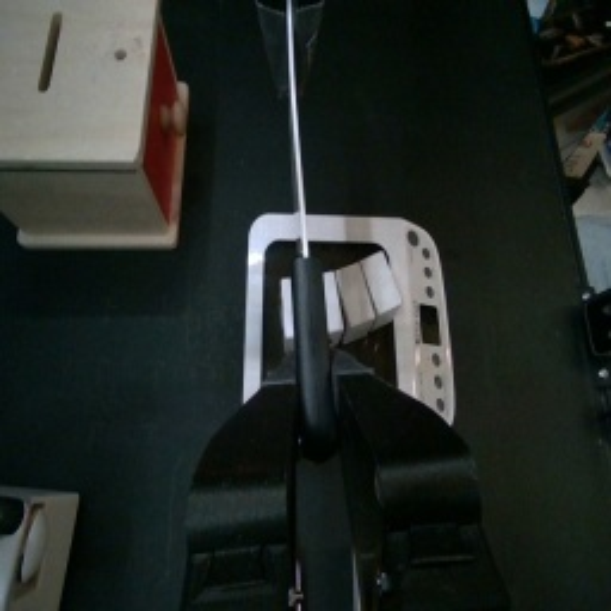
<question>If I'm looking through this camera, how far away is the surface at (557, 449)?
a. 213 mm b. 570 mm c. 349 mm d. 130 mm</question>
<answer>c</answer>
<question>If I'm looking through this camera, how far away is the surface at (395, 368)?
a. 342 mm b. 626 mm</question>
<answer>a</answer>
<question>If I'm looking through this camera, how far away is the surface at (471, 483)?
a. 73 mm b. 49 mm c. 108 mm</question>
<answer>a</answer>
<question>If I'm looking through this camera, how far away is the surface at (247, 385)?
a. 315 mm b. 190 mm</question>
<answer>a</answer>
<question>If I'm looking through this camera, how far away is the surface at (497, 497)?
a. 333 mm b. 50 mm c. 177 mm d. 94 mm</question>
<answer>a</answer>
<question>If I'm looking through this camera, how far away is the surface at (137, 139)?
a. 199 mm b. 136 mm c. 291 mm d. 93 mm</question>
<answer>c</answer>
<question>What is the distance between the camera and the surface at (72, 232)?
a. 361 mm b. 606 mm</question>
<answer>a</answer>
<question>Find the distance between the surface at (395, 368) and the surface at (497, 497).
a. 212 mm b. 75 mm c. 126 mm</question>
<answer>c</answer>
